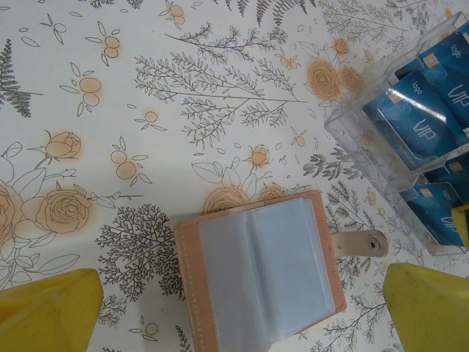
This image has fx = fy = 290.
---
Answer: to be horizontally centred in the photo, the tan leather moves left.
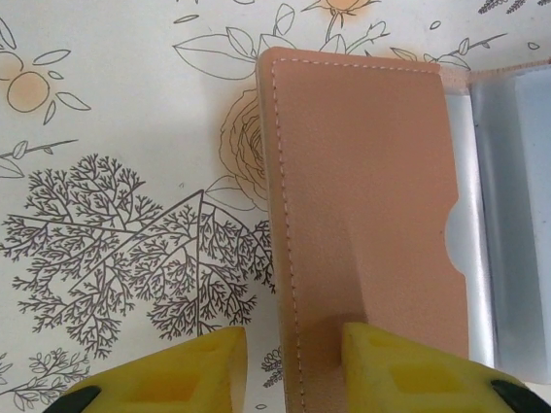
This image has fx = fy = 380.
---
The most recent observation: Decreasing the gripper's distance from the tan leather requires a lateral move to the right.
